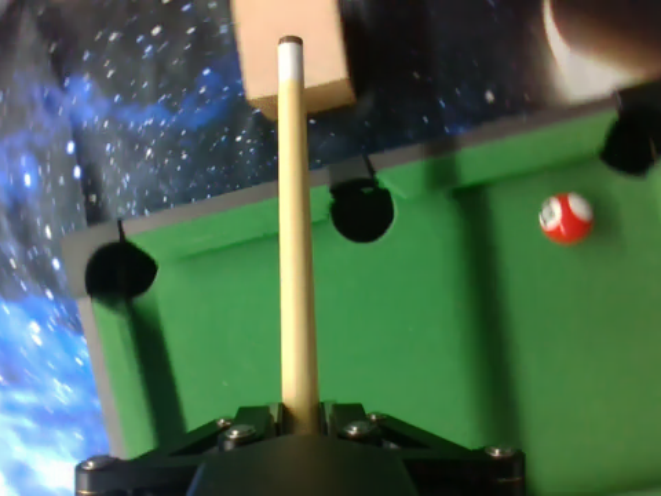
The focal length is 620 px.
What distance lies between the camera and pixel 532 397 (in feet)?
1.104

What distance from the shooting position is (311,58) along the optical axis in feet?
1.140

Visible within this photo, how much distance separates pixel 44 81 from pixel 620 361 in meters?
0.403

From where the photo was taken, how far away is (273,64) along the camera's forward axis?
0.350 metres

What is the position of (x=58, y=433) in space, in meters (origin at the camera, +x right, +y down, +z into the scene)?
(-0.190, 0.129, 0.431)

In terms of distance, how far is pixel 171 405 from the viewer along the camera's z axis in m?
0.364

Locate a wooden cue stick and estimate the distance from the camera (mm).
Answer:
(295,236), 191 mm

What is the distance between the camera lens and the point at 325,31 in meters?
0.346

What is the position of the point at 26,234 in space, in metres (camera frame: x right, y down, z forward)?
(-0.213, -0.009, 0.433)

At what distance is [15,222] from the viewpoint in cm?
43.3

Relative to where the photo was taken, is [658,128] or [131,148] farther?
[131,148]

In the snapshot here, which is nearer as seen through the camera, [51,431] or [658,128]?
[658,128]

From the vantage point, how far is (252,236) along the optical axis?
34.2 centimetres

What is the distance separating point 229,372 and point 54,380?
15.3cm

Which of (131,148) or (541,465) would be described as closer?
(541,465)

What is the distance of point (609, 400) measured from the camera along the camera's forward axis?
33.1cm

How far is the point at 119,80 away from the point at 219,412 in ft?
0.767

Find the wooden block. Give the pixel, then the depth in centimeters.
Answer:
[327,58], 34.6 centimeters

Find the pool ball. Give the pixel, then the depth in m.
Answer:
[565, 218], 0.313 m

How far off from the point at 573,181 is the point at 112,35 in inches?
12.31
